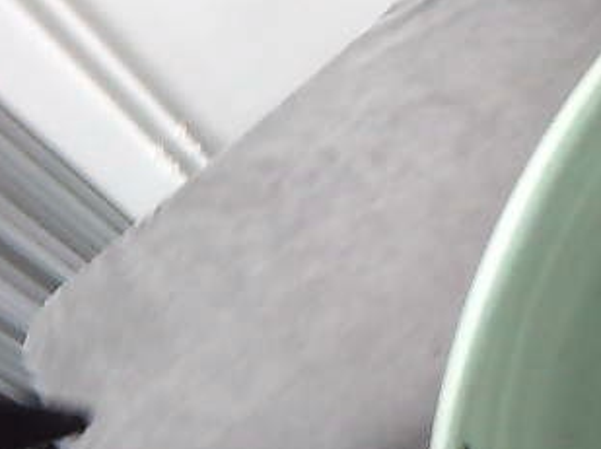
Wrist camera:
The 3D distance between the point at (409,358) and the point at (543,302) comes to 46.2 centimeters.
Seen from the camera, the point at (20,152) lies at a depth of 141.1 centimeters.
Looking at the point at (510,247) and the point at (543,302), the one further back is the point at (543,302).
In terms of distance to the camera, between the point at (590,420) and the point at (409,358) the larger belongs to the point at (409,358).
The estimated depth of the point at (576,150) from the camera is 11.0 centimeters.
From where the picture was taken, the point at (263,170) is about 78.6 centimeters away.
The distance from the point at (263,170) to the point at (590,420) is 65.5 centimeters.
